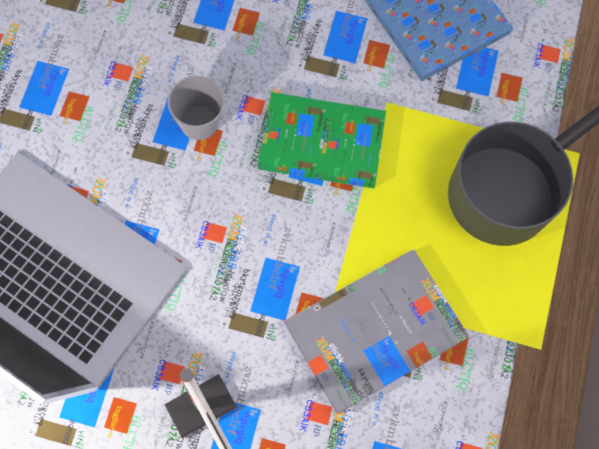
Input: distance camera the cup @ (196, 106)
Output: 149 cm
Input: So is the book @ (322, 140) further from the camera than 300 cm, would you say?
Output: nope
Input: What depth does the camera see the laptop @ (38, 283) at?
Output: 138 cm
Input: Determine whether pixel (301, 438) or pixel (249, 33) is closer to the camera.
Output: pixel (301, 438)
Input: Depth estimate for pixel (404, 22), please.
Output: 154 cm
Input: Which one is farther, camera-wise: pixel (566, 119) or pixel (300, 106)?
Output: pixel (566, 119)
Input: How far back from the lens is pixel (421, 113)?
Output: 151 cm
